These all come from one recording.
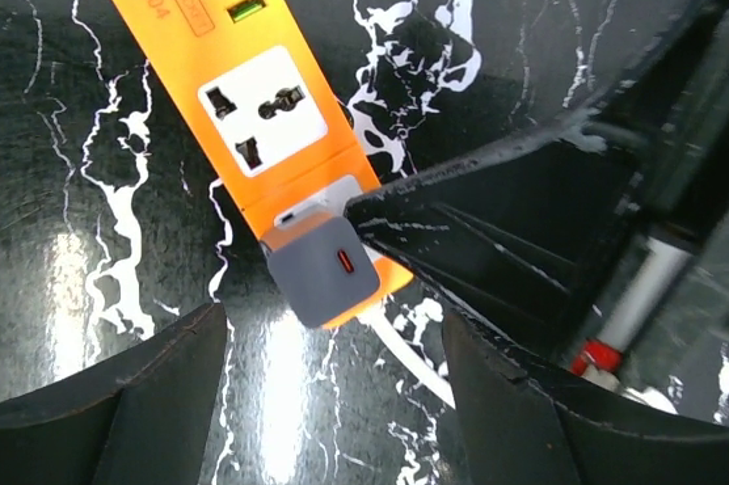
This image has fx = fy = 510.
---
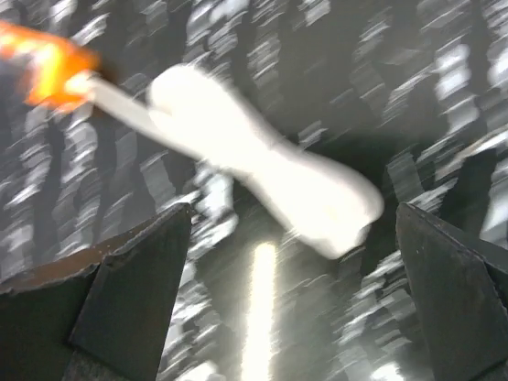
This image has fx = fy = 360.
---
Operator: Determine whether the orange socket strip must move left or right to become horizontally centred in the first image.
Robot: right
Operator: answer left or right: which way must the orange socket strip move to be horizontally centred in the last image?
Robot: right
